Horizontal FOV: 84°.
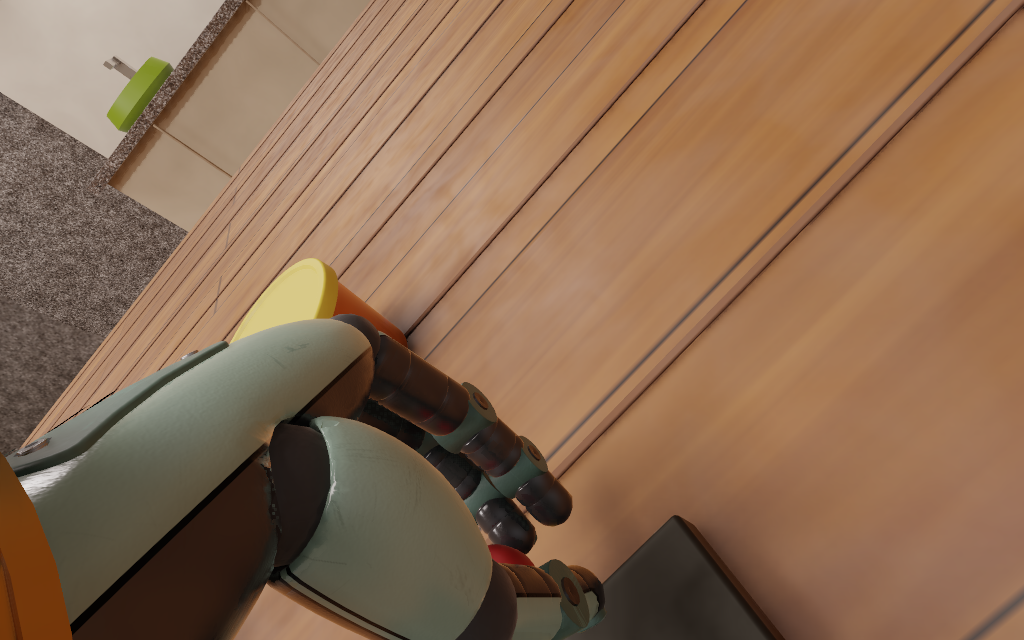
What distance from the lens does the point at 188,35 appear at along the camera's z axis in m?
3.798

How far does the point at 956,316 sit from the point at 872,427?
0.037m

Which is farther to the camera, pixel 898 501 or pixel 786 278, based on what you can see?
pixel 786 278

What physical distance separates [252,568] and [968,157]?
0.212m

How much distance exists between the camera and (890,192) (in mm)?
181

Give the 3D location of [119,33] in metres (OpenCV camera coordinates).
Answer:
(-2.541, -1.855, 3.669)

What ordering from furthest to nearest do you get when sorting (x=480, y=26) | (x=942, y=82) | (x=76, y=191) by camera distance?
(x=76, y=191), (x=480, y=26), (x=942, y=82)

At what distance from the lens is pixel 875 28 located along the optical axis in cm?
22.1

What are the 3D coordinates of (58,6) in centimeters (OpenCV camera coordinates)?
(-280.6, -194.0, 350.6)

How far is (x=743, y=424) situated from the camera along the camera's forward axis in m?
0.175

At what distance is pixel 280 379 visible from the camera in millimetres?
82

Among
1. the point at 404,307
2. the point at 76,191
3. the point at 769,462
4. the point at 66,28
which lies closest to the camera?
the point at 769,462

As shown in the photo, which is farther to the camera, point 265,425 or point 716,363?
point 716,363

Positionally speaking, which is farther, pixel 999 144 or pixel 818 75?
pixel 818 75

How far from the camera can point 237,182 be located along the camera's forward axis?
1.269 m

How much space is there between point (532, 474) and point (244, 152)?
361.4cm

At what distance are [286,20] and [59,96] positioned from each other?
1893 mm

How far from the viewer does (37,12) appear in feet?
11.437

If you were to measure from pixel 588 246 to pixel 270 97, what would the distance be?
11.270 feet

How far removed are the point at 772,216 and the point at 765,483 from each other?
0.100 metres

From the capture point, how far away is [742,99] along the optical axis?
0.830 ft

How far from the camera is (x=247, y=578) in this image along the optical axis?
61 millimetres

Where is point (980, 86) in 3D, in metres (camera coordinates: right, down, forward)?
(0.148, -0.074, 0.179)
